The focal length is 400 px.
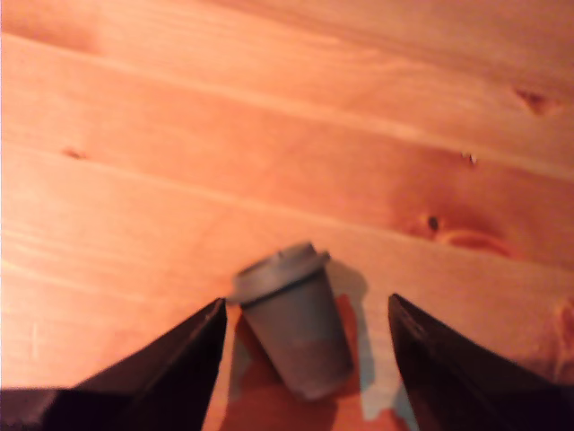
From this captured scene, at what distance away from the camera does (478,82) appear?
20.8 cm

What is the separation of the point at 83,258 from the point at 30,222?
2.3cm

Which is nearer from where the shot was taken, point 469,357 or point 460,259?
point 469,357

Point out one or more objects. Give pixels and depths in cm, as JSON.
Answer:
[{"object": "small grey tapered coffee capsule", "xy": [294, 319], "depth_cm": 11.7}]

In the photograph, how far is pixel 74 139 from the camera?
158 mm

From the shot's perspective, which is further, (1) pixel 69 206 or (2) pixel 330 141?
(2) pixel 330 141

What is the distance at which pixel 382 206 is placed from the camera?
171 mm

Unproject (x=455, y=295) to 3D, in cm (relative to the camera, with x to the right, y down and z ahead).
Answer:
(6.6, 3.0, 16.1)

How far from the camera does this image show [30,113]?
0.522 ft

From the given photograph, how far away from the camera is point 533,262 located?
0.569ft

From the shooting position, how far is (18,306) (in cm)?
13.3

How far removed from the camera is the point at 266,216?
160 mm

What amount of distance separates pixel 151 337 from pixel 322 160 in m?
0.097

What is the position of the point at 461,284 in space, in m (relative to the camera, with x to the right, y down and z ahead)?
(0.069, 0.026, 0.164)

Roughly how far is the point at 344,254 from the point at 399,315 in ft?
0.161

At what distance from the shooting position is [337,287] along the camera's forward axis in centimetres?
15.4

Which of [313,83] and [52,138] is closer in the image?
[52,138]

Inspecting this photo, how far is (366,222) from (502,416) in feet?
0.343
